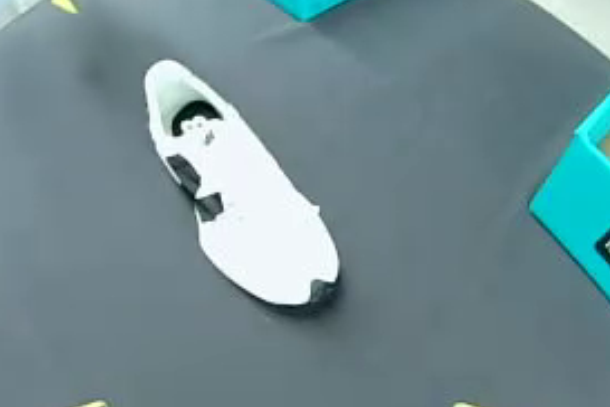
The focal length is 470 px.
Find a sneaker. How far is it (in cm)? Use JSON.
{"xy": [237, 195], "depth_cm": 44.4}
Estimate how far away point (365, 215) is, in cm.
48.8
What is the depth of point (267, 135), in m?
0.55
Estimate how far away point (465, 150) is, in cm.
50.5
